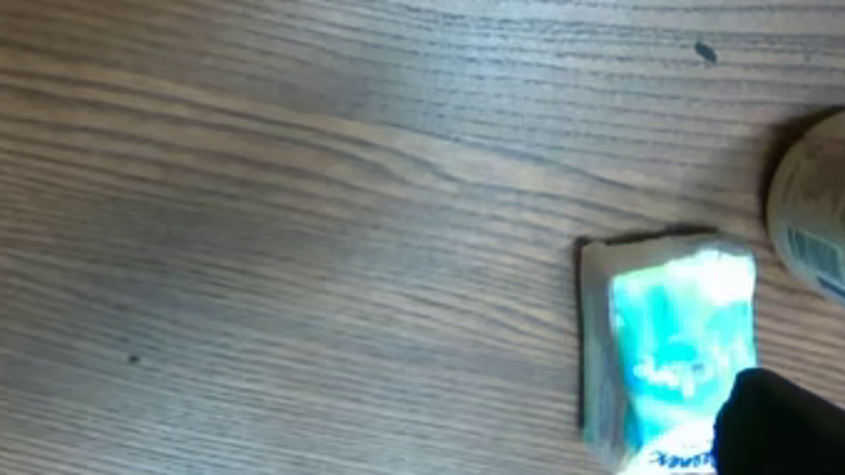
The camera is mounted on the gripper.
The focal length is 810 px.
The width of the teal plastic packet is 0.05 m.
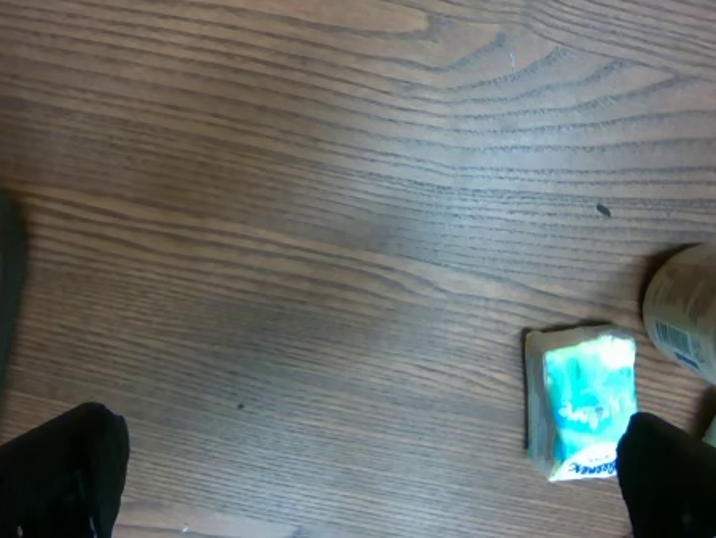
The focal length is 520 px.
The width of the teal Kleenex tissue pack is 0.05 m.
